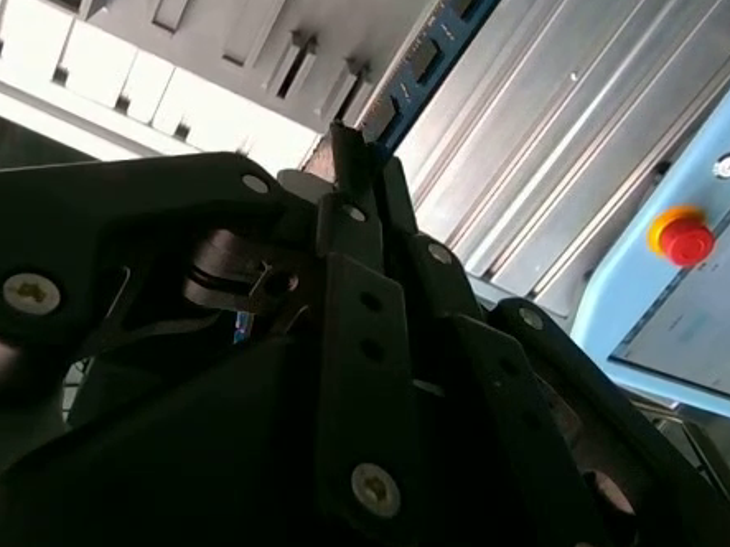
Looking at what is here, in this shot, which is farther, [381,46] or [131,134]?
[131,134]

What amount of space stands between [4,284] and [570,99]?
39.2 centimetres

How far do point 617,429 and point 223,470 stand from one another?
0.069 meters

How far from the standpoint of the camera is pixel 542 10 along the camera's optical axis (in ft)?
1.228

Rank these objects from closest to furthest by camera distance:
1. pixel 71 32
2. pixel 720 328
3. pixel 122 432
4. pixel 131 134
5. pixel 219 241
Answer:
pixel 122 432 < pixel 219 241 < pixel 71 32 < pixel 131 134 < pixel 720 328

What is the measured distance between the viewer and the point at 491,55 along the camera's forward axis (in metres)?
0.387

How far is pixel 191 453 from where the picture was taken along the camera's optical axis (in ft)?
0.228

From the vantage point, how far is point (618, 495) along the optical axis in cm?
10.6

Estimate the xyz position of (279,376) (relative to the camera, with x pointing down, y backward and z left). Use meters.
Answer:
(0.013, -0.085, 0.011)

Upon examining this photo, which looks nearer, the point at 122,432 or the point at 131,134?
the point at 122,432

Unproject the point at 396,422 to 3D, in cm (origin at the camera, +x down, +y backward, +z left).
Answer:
(1.8, -8.0, -0.4)

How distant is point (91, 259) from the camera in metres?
0.081

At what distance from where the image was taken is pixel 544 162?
1.415ft

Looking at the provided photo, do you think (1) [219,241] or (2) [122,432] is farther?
(1) [219,241]

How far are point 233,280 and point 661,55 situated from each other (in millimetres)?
371

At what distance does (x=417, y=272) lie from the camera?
0.124 meters

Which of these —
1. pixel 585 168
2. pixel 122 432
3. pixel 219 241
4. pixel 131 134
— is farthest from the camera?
pixel 585 168

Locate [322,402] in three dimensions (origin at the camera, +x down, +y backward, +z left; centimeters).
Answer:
(1.5, -7.7, 0.5)

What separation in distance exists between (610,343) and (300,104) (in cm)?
27.0

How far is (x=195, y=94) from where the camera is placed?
15.17 inches

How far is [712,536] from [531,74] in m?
0.344

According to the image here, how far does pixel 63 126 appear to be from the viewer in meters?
0.388

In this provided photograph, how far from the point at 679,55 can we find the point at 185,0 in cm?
29.4
